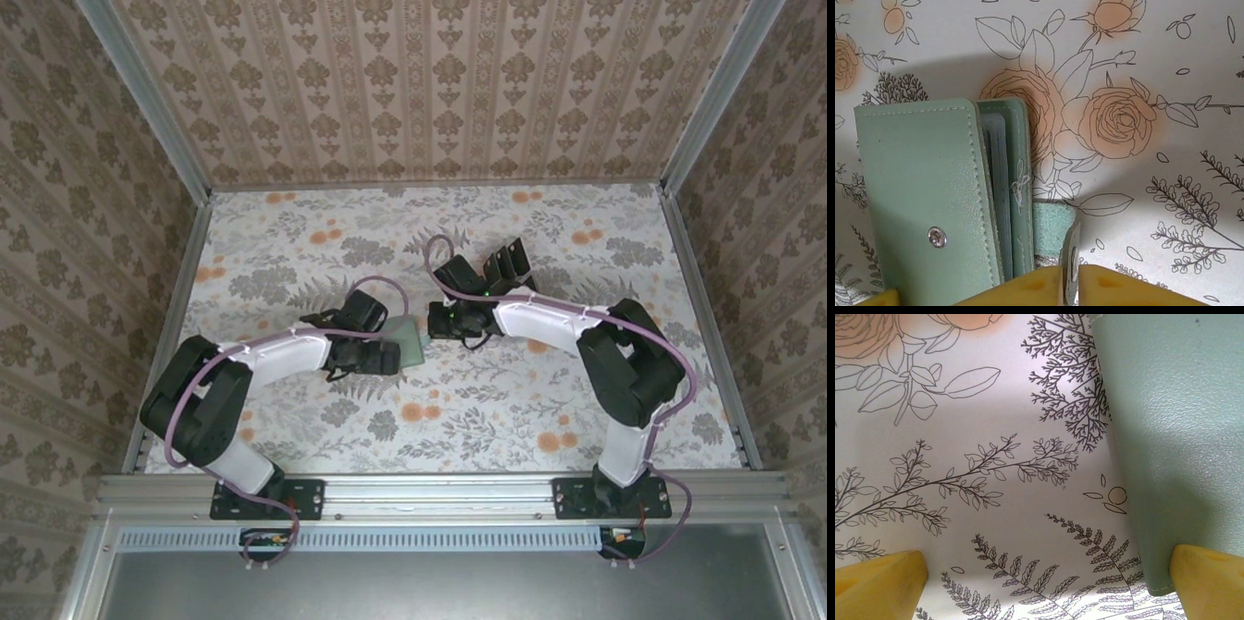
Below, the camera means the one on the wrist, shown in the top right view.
The straight-line distance between the gripper tips and the card holder at (924, 199) is 7.2 cm.
